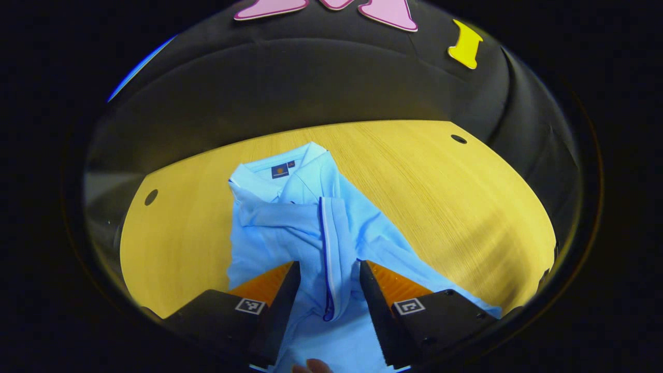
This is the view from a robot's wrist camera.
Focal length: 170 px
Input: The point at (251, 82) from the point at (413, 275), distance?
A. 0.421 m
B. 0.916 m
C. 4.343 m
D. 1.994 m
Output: A.
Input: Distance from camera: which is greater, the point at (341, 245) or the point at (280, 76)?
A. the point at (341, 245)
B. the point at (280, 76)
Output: B.
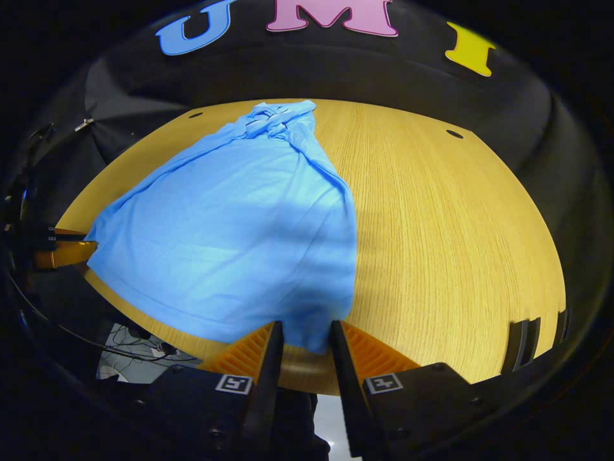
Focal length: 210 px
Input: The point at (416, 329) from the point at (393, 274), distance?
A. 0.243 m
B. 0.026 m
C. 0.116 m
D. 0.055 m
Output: D.
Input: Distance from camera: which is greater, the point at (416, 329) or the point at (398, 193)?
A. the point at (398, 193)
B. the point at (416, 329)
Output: A.
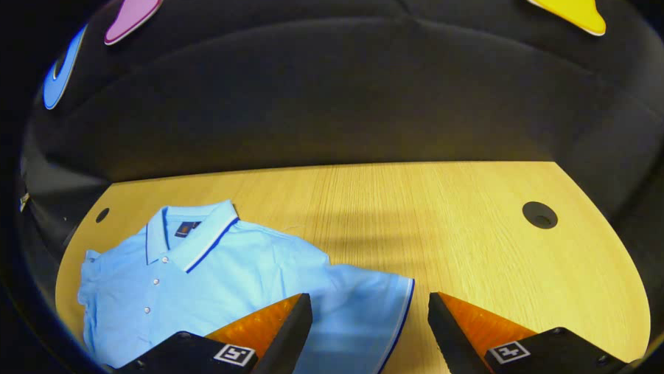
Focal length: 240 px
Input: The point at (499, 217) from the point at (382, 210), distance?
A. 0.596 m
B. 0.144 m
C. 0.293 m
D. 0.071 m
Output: B.
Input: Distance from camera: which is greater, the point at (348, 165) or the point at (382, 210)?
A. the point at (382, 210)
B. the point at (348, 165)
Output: B.
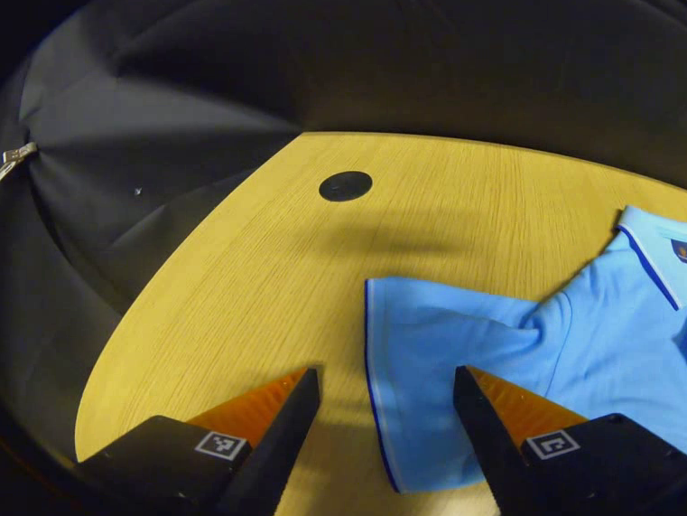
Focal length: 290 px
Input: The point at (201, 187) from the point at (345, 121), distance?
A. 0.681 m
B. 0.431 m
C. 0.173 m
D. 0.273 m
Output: D.
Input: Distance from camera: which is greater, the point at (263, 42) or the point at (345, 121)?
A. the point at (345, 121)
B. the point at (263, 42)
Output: A.
